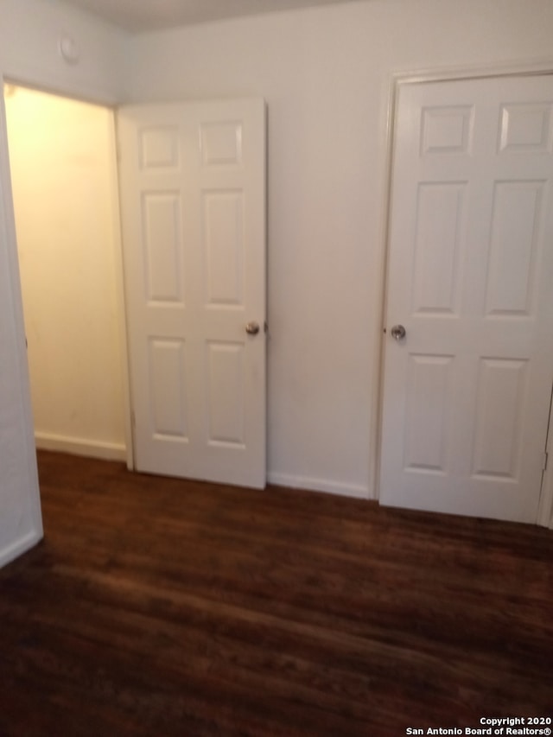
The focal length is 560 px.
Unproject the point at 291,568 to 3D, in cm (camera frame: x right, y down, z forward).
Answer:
(7, 86, 240)

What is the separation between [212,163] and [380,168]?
33.4 inches

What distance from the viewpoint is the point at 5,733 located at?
1.60 meters

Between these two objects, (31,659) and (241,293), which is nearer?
(31,659)

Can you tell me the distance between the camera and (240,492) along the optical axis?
310cm

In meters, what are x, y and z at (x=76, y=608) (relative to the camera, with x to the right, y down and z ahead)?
(-0.77, 0.92, 2.14)

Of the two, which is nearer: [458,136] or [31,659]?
[31,659]

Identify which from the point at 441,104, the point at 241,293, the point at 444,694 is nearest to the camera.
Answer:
the point at 444,694

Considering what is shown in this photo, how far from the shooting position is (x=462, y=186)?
99.7 inches

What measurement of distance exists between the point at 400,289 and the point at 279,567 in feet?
4.61

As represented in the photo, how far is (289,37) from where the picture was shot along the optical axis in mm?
2689

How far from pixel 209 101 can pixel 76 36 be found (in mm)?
663

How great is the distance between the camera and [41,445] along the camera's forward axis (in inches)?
148

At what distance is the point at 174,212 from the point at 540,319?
1899 mm

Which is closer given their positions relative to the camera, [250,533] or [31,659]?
[31,659]

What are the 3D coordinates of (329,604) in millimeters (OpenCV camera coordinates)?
(207, 918, 2164)

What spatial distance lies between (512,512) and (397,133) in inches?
75.7

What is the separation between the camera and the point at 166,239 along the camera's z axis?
2994 mm

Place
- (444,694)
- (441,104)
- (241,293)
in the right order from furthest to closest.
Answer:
1. (241,293)
2. (441,104)
3. (444,694)

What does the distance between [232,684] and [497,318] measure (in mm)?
1909

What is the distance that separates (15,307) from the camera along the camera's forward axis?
92.6 inches

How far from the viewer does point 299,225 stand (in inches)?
112

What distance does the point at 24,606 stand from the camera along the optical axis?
214cm
